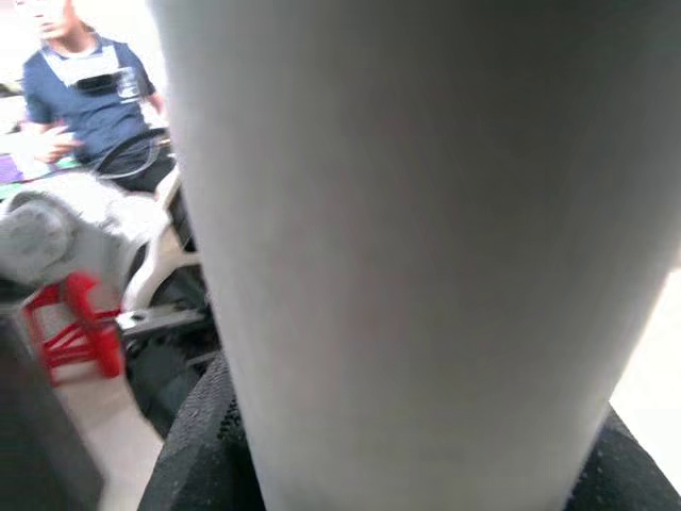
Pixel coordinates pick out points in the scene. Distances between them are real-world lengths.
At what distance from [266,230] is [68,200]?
270 millimetres

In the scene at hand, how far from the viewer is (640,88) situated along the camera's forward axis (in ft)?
0.12

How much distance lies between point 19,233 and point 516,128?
29.3 cm

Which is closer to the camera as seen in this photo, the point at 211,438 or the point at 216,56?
the point at 216,56

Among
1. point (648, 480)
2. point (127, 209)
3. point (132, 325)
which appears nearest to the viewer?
point (648, 480)

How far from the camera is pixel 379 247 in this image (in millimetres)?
43

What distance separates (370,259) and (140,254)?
0.22 m

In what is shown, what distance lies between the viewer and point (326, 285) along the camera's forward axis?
0.152 feet

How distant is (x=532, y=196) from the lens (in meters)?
0.04

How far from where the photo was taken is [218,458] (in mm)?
62

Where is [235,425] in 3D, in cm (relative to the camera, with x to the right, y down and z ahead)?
(-1.6, 2.7, 6.6)

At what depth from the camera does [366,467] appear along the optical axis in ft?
0.19

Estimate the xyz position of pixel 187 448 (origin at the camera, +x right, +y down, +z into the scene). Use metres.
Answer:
(-0.022, 0.029, 0.063)

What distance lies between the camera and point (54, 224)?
0.25 meters

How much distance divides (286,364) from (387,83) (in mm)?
35

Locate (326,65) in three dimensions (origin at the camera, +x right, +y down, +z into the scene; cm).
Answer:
(-0.1, -1.6, 3.7)

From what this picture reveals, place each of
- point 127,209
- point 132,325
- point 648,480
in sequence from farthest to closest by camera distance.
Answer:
point 127,209, point 132,325, point 648,480

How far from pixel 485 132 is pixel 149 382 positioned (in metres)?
0.17

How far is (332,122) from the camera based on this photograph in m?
0.04

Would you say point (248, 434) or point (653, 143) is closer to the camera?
point (653, 143)

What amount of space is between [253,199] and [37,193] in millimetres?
277

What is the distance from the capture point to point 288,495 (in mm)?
64

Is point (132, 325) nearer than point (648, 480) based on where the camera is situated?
No
